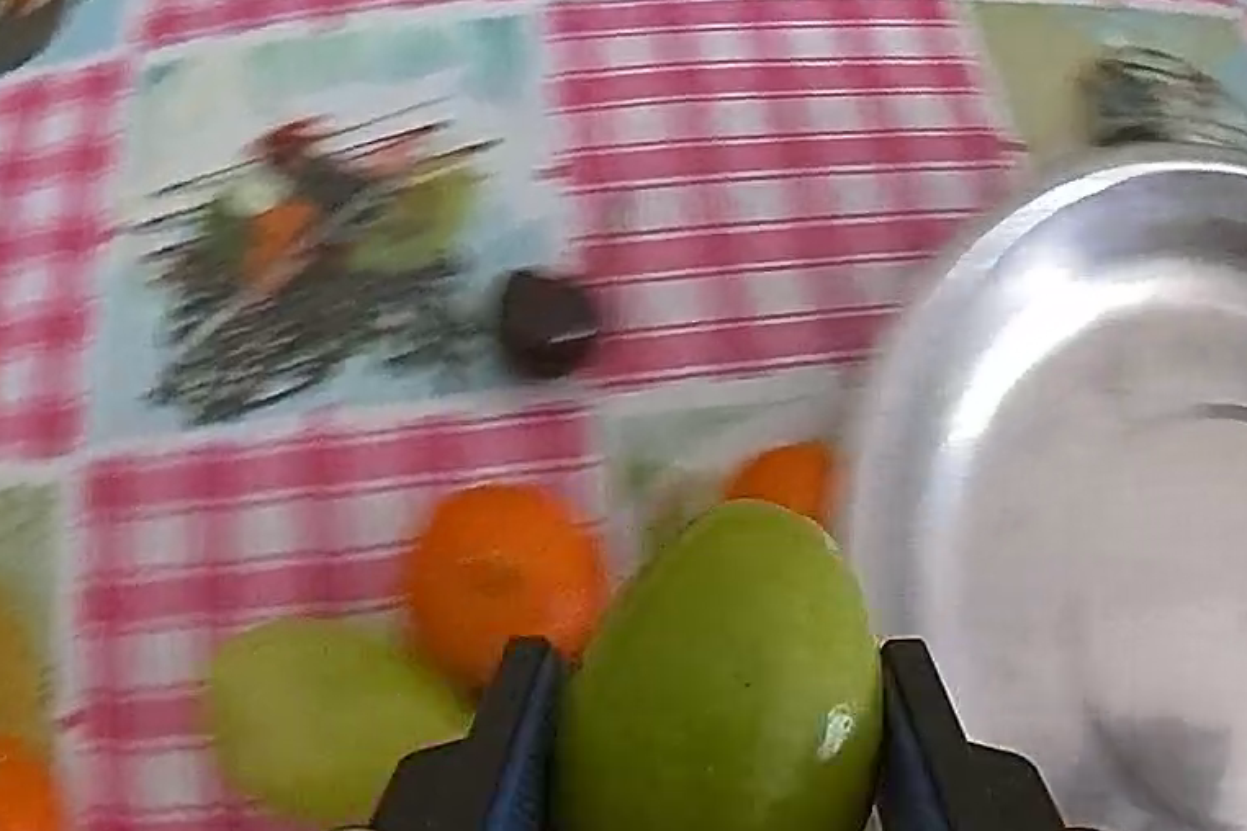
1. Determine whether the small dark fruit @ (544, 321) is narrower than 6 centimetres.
Yes.
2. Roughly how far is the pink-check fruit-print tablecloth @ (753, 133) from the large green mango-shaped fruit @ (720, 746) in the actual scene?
In the real scene, the pink-check fruit-print tablecloth and the large green mango-shaped fruit @ (720, 746) are separated by 20.0 centimetres, point to point.
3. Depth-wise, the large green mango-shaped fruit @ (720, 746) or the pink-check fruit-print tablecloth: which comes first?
The nearer to the camera, of the large green mango-shaped fruit @ (720, 746) and the pink-check fruit-print tablecloth, is the large green mango-shaped fruit.
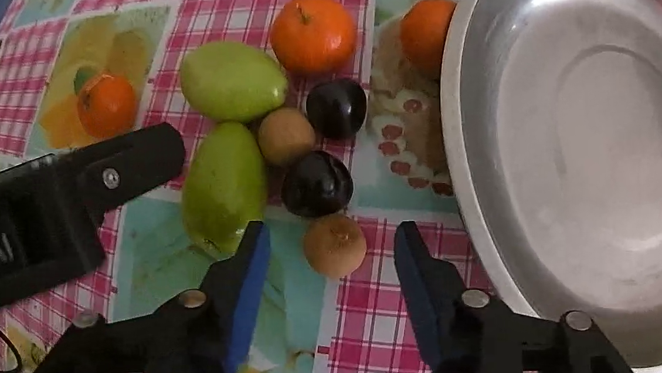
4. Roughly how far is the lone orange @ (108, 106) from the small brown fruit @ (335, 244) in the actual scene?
In the real scene, the lone orange and the small brown fruit are separated by 13.9 centimetres, point to point.
